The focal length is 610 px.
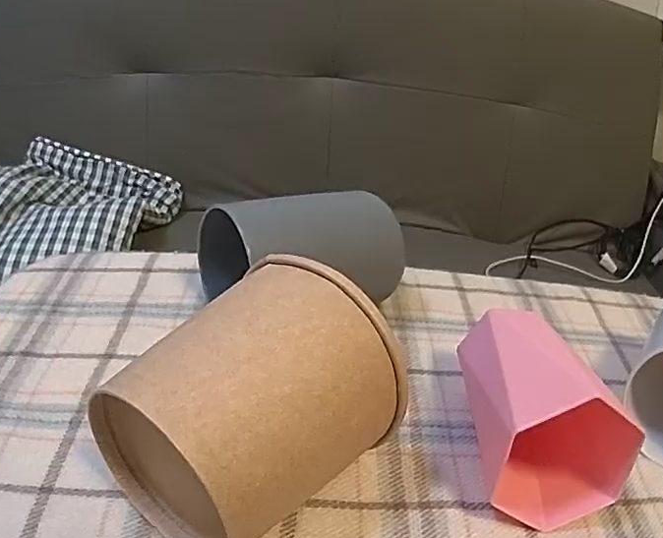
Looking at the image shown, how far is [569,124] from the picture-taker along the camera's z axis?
3.088ft

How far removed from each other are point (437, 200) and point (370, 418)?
0.802 metres

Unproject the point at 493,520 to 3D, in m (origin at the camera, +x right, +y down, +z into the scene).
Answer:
(0.070, 0.101, 0.230)

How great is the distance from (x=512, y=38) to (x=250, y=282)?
842 mm

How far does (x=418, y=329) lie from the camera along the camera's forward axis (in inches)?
13.93

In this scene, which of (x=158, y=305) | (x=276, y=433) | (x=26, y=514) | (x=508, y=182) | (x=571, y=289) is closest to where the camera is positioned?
(x=276, y=433)

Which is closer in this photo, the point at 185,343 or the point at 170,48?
the point at 185,343

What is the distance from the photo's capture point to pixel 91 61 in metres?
0.883

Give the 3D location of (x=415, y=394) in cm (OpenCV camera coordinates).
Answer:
(4.3, 6.2, 30.0)

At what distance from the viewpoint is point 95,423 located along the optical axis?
0.655 ft

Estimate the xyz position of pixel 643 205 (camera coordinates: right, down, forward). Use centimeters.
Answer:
(56.4, -13.6, 98.9)

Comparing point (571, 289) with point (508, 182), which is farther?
point (508, 182)

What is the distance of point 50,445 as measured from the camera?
0.233m

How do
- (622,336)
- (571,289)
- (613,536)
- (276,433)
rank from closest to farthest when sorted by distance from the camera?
(276,433)
(613,536)
(622,336)
(571,289)

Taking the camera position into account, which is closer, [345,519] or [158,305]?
[345,519]

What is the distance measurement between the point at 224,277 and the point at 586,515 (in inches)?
9.02

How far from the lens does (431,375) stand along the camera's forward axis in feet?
1.032

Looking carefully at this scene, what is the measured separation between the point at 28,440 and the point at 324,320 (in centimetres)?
14.5

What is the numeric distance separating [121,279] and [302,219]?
0.130 metres

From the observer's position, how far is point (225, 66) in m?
0.899

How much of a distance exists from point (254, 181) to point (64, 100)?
13.44 inches

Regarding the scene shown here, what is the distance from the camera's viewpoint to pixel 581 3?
877 mm

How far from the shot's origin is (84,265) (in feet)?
1.233
